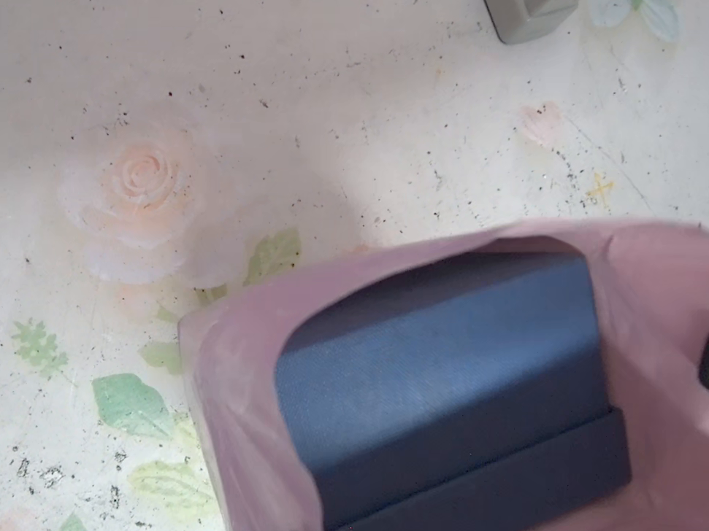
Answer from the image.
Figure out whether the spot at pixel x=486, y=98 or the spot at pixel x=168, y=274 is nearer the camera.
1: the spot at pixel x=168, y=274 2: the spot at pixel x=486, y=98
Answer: 1
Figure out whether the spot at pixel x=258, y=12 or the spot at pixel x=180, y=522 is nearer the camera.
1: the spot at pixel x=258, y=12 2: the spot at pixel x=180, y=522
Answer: 2
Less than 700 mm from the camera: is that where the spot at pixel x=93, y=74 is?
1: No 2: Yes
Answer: 2
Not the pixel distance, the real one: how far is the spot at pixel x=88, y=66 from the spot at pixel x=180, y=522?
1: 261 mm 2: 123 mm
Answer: 1
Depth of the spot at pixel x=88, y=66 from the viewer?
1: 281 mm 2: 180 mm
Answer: 1
